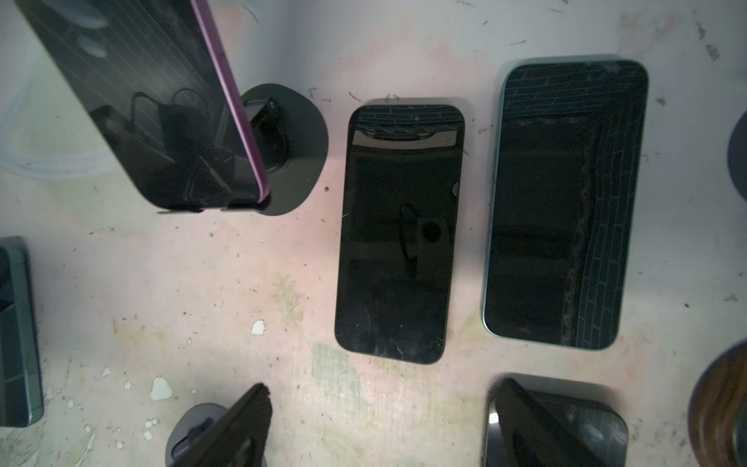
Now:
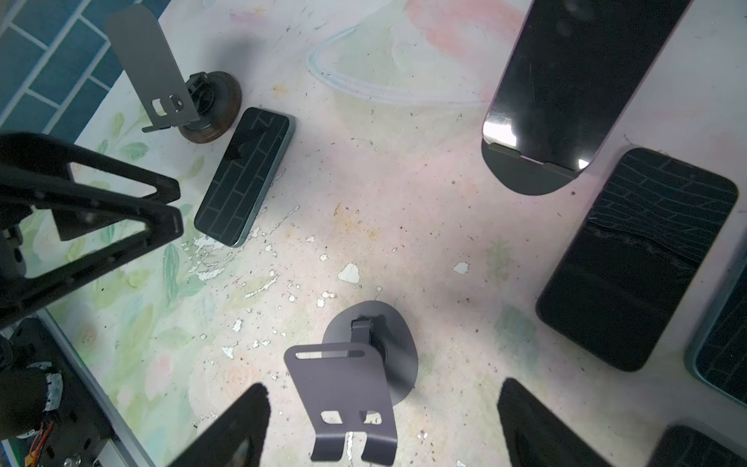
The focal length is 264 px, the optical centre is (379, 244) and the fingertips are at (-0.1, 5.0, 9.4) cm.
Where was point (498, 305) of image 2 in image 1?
[306, 350]
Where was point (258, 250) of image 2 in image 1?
[62, 411]
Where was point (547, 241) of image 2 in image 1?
[323, 256]
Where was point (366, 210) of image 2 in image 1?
[143, 311]
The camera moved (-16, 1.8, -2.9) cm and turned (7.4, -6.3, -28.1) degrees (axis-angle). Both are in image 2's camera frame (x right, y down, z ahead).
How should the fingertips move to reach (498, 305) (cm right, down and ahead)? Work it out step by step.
Same point in image 1: (306, 350)
Lens distortion: small
Without the rotation = (306, 350) rotated by (-7.4, 6.3, 28.1) degrees = (283, 344)
Shift in x = 283 - 498 = -215 px
Pixels from centre = 283 - 379 = -96 px
Depth = (focal length * move right - pixels from centre * move ahead) / shift = (264 * (-16) - (-96) * (-2.9)) / (-215) = (-4224 - 278.4) / (-215) = -4502.4 / (-215) = 20.9 cm
Right of the camera ~ 9.4 cm
Down from the camera ~ 4.5 cm
From the fingertips = (right, down, depth) - fingertips = (9.4, 4.5, 20.9) - (-0.1, 5.0, 9.4) = (9.5, -0.5, 11.5) cm
If I closed now, would that point be between the fingertips? no
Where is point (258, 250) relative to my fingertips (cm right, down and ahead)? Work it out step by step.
Same point in image 1: (62, 411)
Lens distortion: small
Without the rotation = (62, 411) rotated by (-7.4, 6.3, 28.1) degrees = (69, 280)
Shift in x = 69 - 258 = -189 px
Pixels from centre = 69 - 379 = -310 px
Depth = (focal length * move right - pixels from centre * move ahead) / shift = (264 * (-16) - (-310) * (-2.9)) / (-189) = (-4224 - 899) / (-189) = -5123 / (-189) = 27.1 cm
Right of the camera = (x - centre x) * depth / focal length = (258 - 379) * 27.1 / 264 = -12.4 cm
Down from the camera = (y - centre y) * depth / focal length = (250 - 244) * 27.1 / 264 = 0.6 cm
From the fingertips = (right, down, depth) - fingertips = (-12.4, 0.6, 27.1) - (-0.1, 5.0, 9.4) = (-12.3, -4.4, 17.7) cm
If I closed now, would that point be between the fingertips? no
